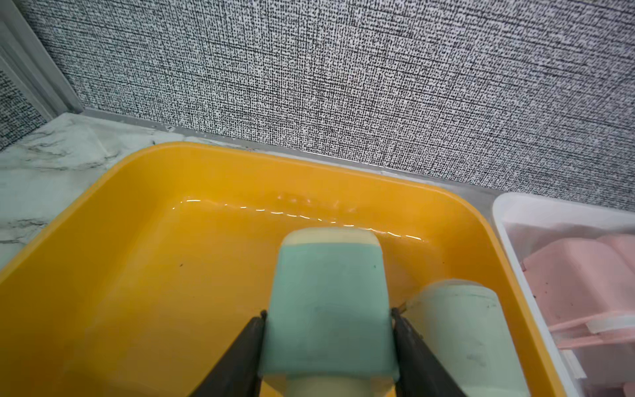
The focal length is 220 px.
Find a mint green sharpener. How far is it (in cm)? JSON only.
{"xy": [326, 272], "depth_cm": 9.1}
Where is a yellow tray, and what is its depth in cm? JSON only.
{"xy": [138, 213], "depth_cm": 21.6}
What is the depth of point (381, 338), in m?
0.077
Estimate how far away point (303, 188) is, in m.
0.245
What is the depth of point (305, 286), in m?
0.088
